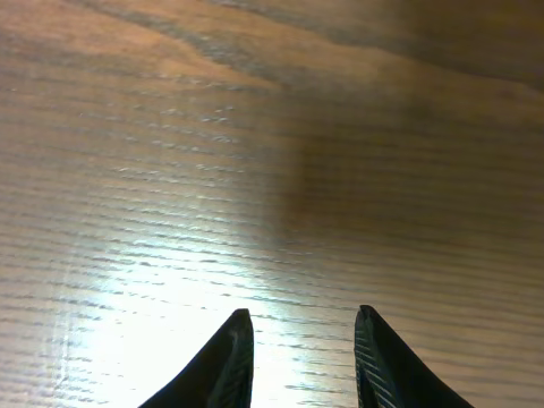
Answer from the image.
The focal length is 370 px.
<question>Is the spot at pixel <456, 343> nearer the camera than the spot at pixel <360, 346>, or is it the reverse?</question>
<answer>The spot at pixel <360, 346></answer>
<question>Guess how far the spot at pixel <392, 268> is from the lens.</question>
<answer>13 cm</answer>
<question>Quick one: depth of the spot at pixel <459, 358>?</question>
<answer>14 cm</answer>
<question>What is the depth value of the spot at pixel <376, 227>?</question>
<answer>13 cm</answer>
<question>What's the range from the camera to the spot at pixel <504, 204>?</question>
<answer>13 cm</answer>
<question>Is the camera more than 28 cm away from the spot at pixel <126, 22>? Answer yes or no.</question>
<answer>No</answer>
